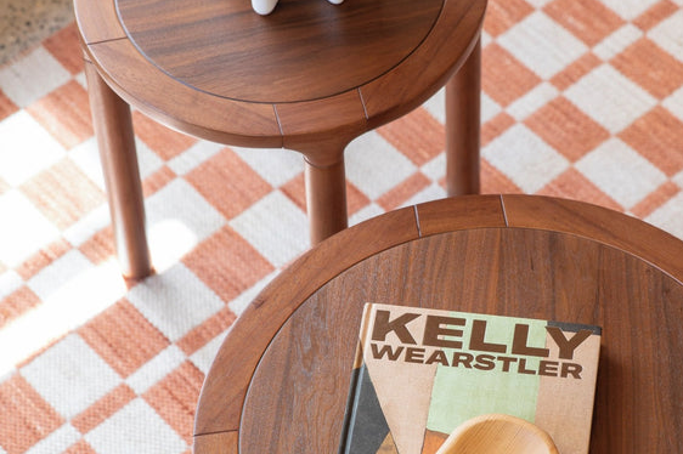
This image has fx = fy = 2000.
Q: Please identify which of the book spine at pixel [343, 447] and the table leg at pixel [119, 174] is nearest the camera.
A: the book spine
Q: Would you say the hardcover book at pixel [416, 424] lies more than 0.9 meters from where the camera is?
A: yep
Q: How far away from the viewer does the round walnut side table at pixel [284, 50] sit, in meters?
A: roughly 2.276 meters
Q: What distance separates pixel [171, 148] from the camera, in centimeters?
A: roughly 286.1 centimeters
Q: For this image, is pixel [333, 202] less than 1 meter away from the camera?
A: nope
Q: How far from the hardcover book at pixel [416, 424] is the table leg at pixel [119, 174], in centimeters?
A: roughly 71.0 centimeters
